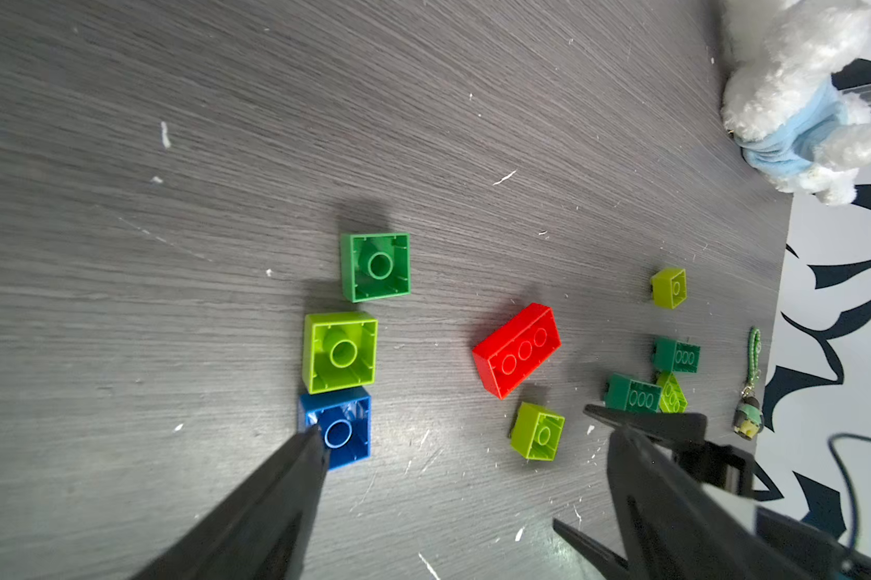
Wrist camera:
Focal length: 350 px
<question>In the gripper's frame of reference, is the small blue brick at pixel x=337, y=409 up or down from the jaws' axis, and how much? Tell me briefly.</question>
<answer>Go 5.8 cm down.</answer>
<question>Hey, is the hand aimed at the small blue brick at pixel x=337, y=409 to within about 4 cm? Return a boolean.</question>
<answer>False</answer>
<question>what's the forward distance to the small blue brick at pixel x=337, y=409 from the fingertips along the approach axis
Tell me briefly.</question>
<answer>The small blue brick at pixel x=337, y=409: 6.4 cm.</answer>
